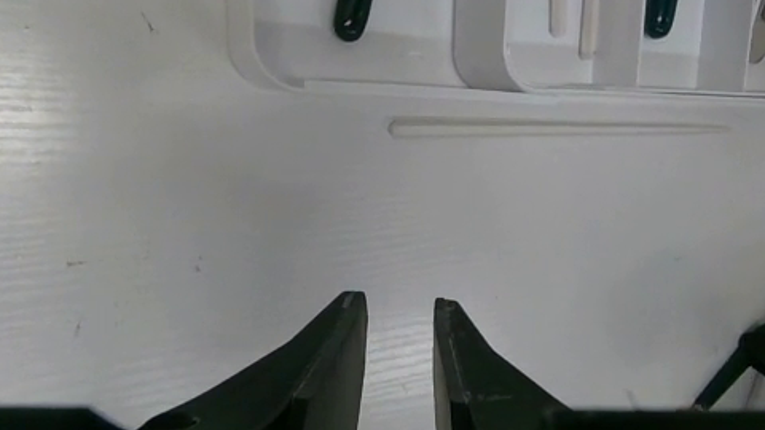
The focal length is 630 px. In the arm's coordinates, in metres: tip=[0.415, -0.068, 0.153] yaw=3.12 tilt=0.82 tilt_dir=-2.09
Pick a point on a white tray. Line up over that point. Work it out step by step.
White tray: pixel (469, 13)
Spot straight below the gripper: (261, 223)
Offset right in the picture ≈ 0.090 m
Offset up in the picture ≈ 0.092 m
Picture right, in the arm's axes = (cos(yaw), sin(yaw)) = (cos(3.12), sin(3.12)) = (-1.000, 0.022)
Picture up, in the arm's axes = (-sin(yaw), cos(yaw)) = (-0.022, -1.000)
Move = offset right × picture right + offset up × picture up = 0.090 × (-1.000, 0.022) + 0.092 × (-0.022, -1.000) = (-0.092, -0.090) m
New position = tip + move = (0.415, -0.068) + (-0.092, -0.090) = (0.323, -0.158) m
Length of the move = √((-0.092)² + (-0.090)²) = 0.129 m
Lined up before the move (within 0.02 m)? 0.129 ≥ 0.02, so no
